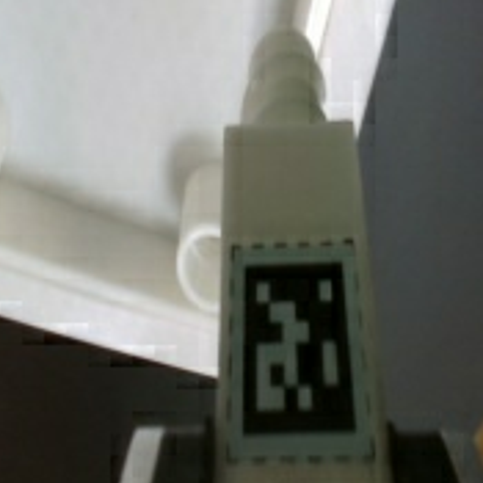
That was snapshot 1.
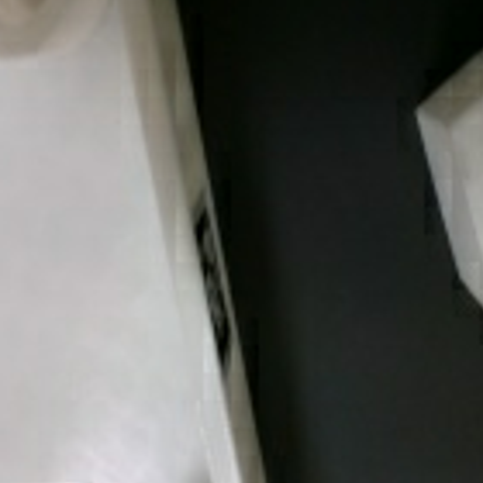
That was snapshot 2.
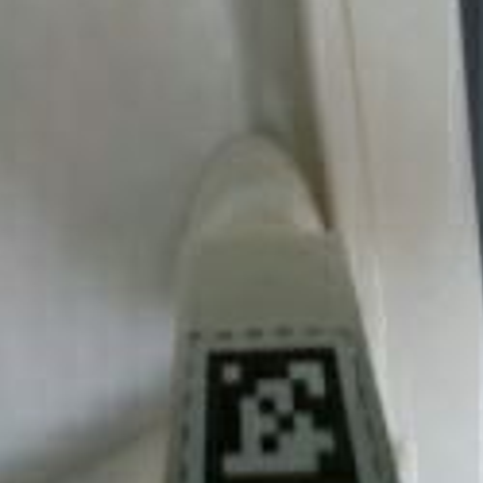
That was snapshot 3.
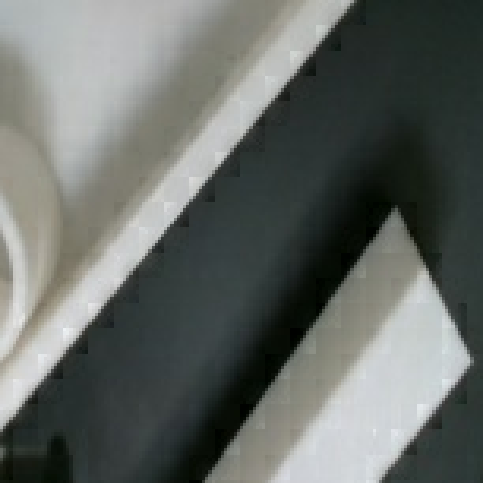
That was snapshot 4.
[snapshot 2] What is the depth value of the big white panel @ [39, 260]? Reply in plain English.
Somewhere near 15 centimetres.

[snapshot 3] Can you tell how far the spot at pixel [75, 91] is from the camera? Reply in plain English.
Depth: 14 centimetres.

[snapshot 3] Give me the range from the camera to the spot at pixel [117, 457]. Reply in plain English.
The spot at pixel [117, 457] sits about 15 centimetres away.

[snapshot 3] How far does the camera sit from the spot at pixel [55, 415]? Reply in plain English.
16 centimetres from the camera.

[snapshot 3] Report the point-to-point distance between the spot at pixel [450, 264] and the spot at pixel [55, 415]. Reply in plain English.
Looks like 10 centimetres.

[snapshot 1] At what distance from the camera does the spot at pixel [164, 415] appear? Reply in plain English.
It's about 29 centimetres away.

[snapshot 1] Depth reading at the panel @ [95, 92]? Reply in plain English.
Approximately 20 centimetres.

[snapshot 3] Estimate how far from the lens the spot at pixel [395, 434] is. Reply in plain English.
13 centimetres from the camera.

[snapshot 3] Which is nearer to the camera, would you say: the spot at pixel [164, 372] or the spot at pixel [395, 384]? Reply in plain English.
The spot at pixel [395, 384] is the nearer one.

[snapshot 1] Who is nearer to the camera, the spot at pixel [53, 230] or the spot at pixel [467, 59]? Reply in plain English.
The spot at pixel [467, 59] is nearer.

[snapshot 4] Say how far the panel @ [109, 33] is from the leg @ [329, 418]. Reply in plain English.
My estimate is 9 centimetres.

